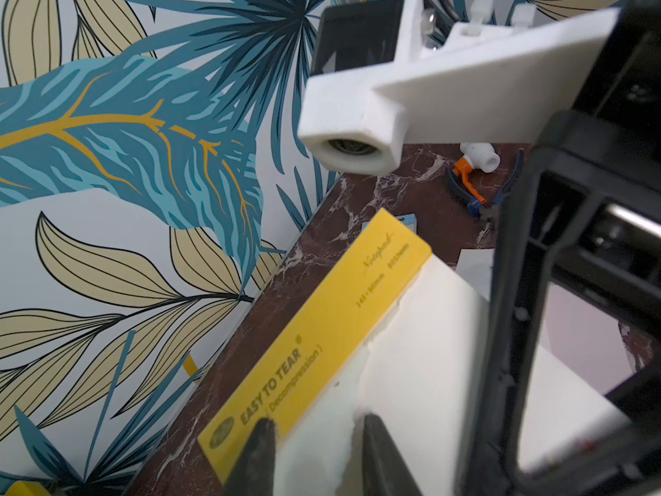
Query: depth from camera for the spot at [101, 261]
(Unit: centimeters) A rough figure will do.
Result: 49 cm
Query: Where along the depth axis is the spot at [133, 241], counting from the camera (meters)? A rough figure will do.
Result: 0.51 m
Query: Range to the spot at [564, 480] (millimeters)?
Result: 80 mm
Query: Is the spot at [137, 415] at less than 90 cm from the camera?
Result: Yes
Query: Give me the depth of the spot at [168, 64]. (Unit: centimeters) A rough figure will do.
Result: 50 cm
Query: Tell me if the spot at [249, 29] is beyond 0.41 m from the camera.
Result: Yes
